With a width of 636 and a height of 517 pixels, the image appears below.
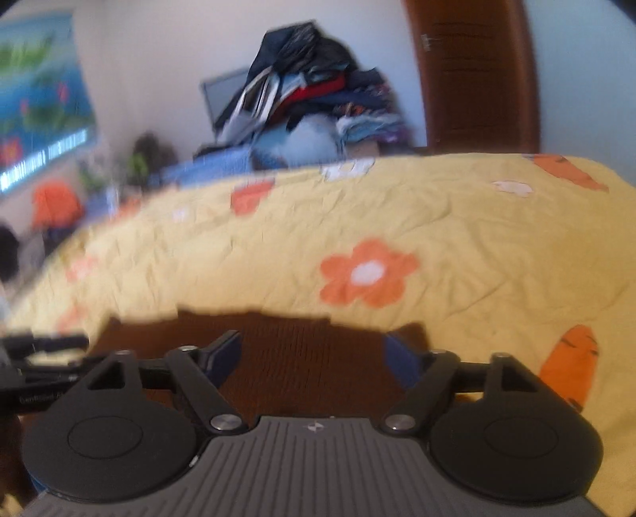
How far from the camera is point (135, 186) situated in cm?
90.7

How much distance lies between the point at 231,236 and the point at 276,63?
1650mm

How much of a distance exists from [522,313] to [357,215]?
244 millimetres

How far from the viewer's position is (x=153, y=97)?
85.93 inches

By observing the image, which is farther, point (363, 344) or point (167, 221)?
point (167, 221)

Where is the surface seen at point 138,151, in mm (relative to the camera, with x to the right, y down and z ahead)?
(-1707, -1114, 2349)

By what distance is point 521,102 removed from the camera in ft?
5.41

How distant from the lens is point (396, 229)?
0.34 meters

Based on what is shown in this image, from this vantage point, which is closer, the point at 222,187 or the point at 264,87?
the point at 222,187

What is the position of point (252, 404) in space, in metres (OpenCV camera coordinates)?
(-0.043, 0.097, 0.189)

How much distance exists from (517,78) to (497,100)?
0.29 metres

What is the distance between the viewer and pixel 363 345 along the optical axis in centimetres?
21.2

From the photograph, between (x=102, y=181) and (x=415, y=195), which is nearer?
(x=415, y=195)

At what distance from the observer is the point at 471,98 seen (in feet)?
5.78

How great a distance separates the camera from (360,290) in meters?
0.27

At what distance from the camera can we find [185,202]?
2.059 feet

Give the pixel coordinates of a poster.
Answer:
(39, 119)

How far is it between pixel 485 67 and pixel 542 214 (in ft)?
7.20
